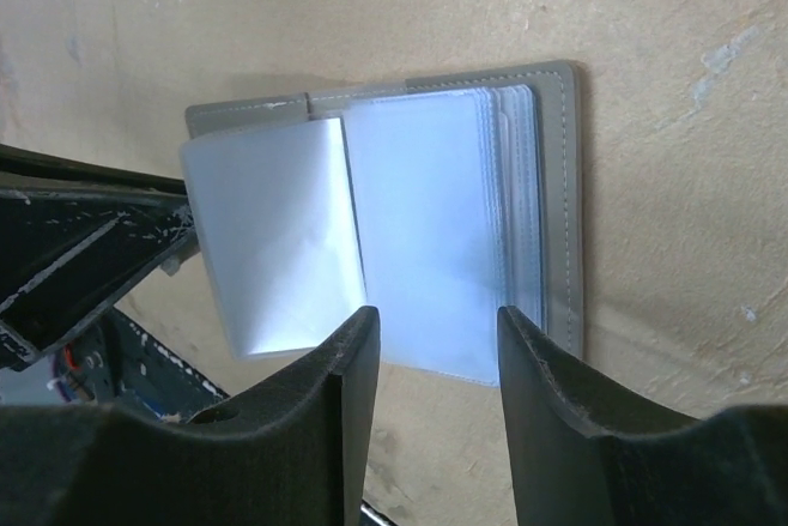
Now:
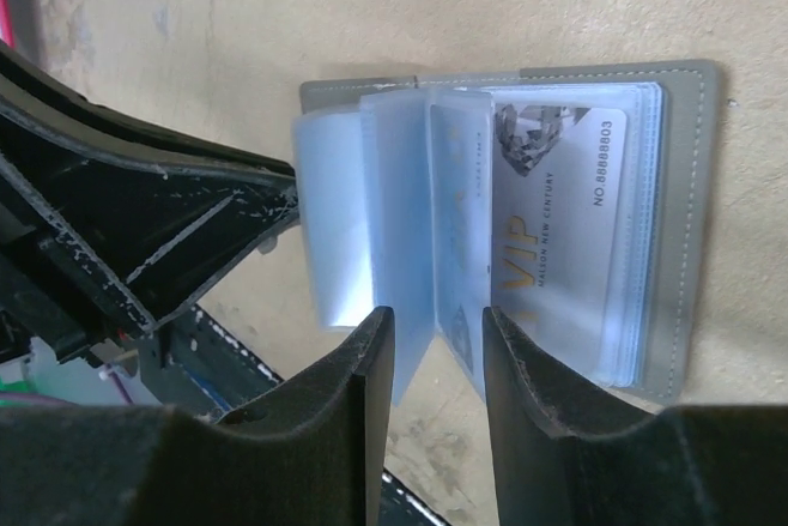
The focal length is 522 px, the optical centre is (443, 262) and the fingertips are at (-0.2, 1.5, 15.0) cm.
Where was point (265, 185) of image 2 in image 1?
[153, 205]
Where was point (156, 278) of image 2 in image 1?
[39, 306]
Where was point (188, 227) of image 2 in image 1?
[68, 252]
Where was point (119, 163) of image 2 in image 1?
out of view
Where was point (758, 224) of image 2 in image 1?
[612, 189]
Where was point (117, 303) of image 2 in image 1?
out of view
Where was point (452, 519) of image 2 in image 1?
[394, 517]
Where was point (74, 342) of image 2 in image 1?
out of view
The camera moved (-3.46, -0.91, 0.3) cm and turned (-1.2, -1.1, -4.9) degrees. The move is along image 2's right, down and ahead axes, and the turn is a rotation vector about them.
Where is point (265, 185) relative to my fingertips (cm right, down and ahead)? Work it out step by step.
In image 1: (153, 205)
Lens distortion: small
Corrected for the turn = (153, 205) rotated by (1.2, 1.1, 4.9) degrees = (171, 171)
Disparity in x = 171 - 265 = -94 px
Pixels from centre = 171 - 443 = -272 px
Depth = (focal length * move right - pixels from centre * move ahead) / disparity = (522 * (-3.46) - (-272) * 0.3) / (-94) = (-1806.12 - (-81.6)) / (-94) = -1724.52 / (-94) = 18.3 cm
Right of the camera = (x - centre x) * depth / focal length = (265 - 443) * 18.3 / 522 = -6.2 cm
Down from the camera = (y - centre y) * depth / focal length = (185 - 262) * 18.3 / 522 = -2.7 cm
From the fingertips = (right, down, depth) - fingertips = (-6.2, -2.7, 18.3) - (-0.2, 1.5, 15.0) = (-6.0, -4.2, 3.3) cm
If I closed now, would that point be between the fingertips? no
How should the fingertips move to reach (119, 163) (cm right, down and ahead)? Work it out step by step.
In image 1: out of view, so can't triangulate
Depth by eye ≈ 15.7 cm
Right of the camera ≈ -9.9 cm
Down from the camera ≈ -3.0 cm
From the fingertips = (right, down, depth) - fingertips = (-9.9, -3.0, 15.7) - (-0.2, 1.5, 15.0) = (-9.7, -4.5, 0.7) cm
If I closed now, would that point be between the fingertips? no
